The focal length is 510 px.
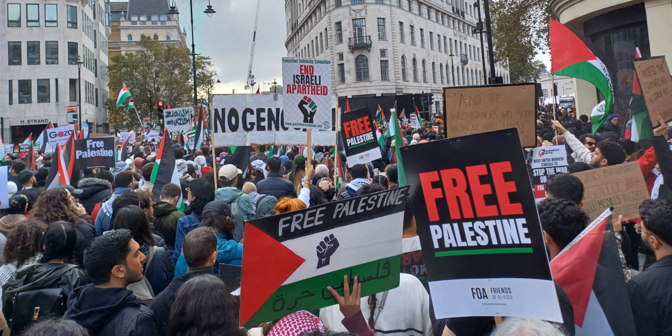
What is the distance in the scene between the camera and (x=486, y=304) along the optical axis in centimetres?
247

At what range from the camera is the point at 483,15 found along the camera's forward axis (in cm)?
7388

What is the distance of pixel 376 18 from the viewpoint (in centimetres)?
5878

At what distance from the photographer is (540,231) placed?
2379mm

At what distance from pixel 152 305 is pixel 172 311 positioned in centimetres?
75

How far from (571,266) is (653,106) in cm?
474

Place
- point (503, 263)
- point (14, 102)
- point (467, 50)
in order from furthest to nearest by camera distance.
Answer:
point (467, 50) > point (14, 102) > point (503, 263)

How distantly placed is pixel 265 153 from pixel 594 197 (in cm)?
910

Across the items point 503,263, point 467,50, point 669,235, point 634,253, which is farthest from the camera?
point 467,50

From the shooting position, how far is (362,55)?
193ft

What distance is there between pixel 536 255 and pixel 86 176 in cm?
958

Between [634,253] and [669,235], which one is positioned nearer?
[669,235]

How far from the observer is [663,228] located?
3.05 m

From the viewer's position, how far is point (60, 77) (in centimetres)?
4644

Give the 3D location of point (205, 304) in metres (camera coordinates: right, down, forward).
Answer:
(-0.66, 0.70, 2.59)

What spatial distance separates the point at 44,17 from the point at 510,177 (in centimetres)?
5298

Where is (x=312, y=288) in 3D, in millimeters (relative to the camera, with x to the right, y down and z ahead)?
(-114, 590, 2498)

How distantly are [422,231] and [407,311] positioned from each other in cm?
59

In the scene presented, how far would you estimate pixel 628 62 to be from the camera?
15.0 meters

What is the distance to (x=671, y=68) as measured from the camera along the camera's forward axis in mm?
13898

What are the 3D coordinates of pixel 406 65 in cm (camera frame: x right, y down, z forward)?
(854, -1239, 6128)

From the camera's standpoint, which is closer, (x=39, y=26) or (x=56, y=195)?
(x=56, y=195)
